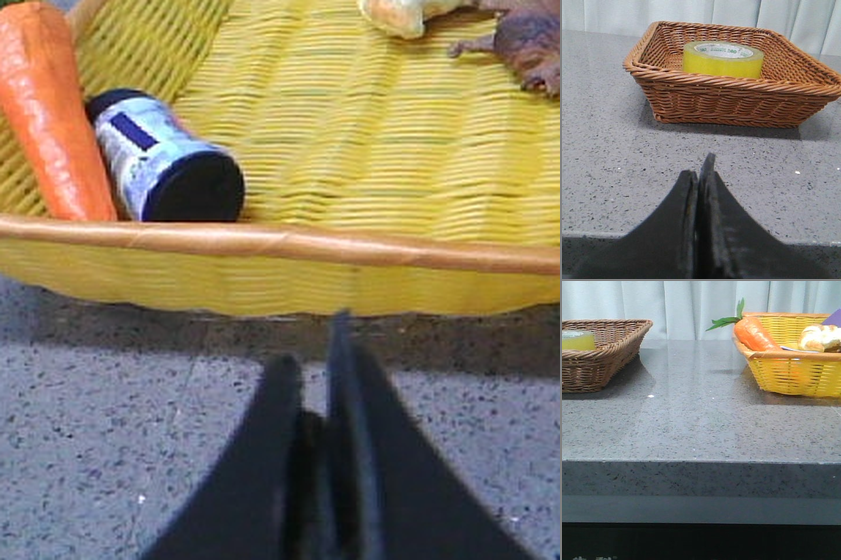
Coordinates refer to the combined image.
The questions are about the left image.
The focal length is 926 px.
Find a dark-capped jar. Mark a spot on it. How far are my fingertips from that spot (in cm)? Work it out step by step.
Where the fingertips would meet: at (329, 423), depth ≈ 11.7 cm
Dark-capped jar: at (162, 162), depth ≈ 36.2 cm
Ahead = object depth − fingertip depth = 36.2 − 11.7 = 24.5 cm
Right of the fingertips ≈ -5.8 cm
Down from the fingertips ≈ -3.4 cm
Total distance = √(ahead² + right² + down²) = √(24.5² + (-5.8)² + (-3.4)²) = 25.4 cm
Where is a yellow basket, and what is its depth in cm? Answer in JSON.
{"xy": [276, 249], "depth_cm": 29.3}
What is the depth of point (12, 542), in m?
0.289
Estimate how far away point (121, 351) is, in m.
0.355
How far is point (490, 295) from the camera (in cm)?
30.7
